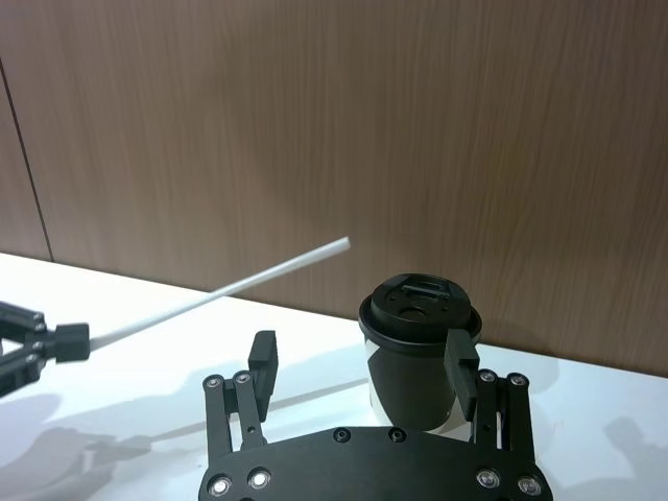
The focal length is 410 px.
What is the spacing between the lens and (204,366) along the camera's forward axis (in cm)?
39.3

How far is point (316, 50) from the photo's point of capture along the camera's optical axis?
1.254 feet

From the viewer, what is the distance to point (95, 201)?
1.776 ft

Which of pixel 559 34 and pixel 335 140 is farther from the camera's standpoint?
pixel 335 140

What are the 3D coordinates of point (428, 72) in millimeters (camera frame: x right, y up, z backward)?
(82, 157, -360)

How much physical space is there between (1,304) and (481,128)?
1.253ft

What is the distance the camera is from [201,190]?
48.1cm

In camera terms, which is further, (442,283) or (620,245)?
(620,245)

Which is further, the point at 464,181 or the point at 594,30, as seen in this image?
the point at 464,181

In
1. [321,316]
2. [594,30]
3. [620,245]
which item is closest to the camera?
[594,30]

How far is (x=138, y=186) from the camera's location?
509 millimetres

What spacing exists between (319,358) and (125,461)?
184 millimetres

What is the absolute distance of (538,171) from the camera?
36.2cm

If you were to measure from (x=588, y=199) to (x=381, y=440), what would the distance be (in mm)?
334

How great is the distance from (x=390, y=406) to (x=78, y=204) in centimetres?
49.6

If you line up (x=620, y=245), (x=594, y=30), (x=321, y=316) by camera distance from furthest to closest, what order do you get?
(x=321, y=316) > (x=620, y=245) > (x=594, y=30)

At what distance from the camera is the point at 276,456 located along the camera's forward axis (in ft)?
0.367

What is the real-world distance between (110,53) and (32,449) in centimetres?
39.8

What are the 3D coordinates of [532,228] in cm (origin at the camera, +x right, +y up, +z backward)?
(18.4, 2.1, -38.1)

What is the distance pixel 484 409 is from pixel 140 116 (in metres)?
0.479

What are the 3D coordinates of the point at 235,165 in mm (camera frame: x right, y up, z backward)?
(-112, 95, -455)

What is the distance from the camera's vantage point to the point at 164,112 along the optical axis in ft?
1.503

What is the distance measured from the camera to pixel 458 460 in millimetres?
110
